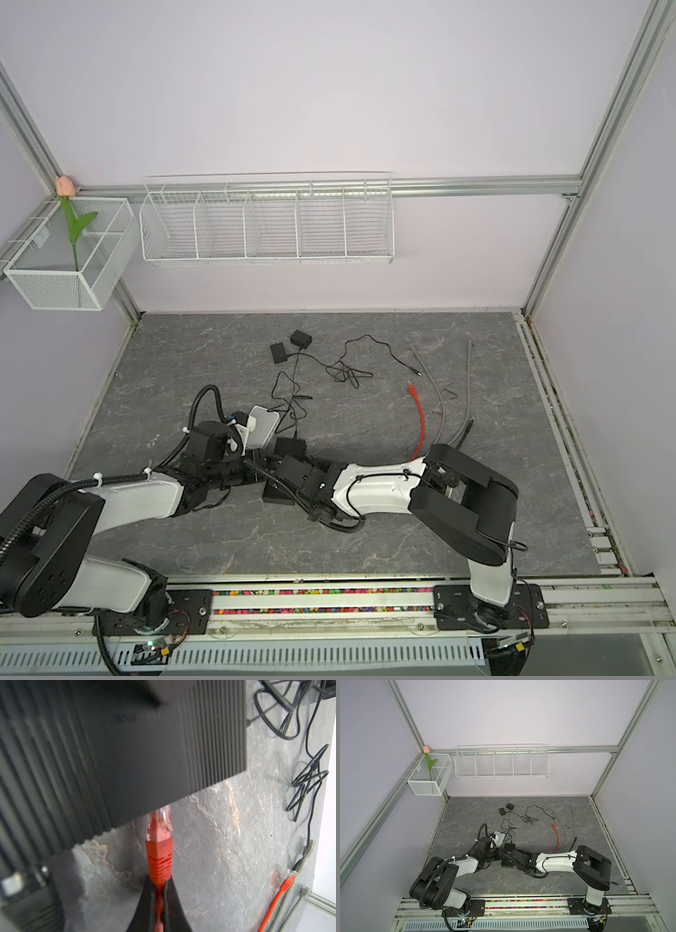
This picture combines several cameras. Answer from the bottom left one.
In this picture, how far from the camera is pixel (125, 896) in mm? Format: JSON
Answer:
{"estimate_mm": 88}
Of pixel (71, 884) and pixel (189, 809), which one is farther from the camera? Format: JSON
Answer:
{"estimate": "pixel (189, 809)"}
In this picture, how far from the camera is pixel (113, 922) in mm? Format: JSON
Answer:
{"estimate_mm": 86}
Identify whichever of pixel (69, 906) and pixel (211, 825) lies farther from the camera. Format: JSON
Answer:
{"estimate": "pixel (211, 825)"}
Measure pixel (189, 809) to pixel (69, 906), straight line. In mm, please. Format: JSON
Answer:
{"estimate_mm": 89}
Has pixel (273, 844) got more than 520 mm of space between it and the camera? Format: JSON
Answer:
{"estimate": false}
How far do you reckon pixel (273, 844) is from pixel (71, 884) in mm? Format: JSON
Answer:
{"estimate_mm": 267}
